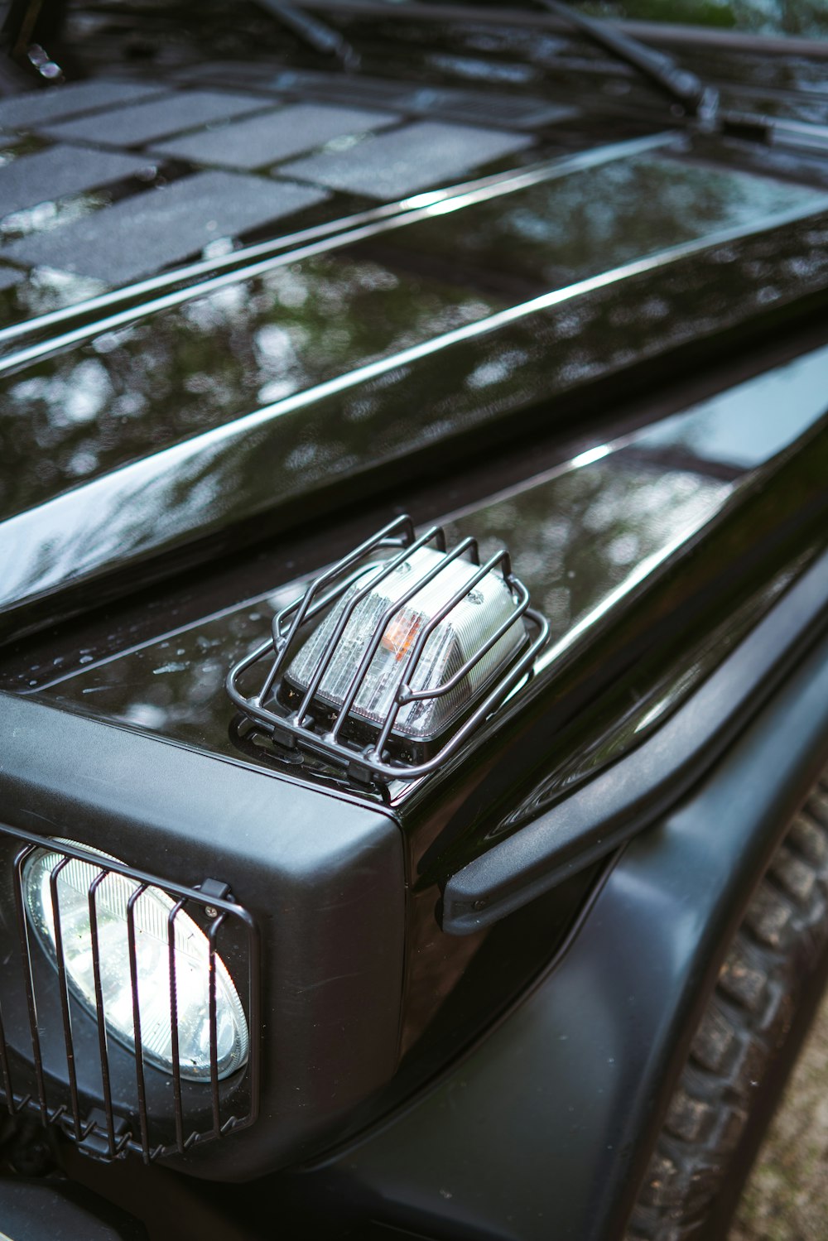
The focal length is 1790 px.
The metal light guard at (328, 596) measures 0.13 m across.
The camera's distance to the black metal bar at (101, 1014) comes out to 1.08 m.
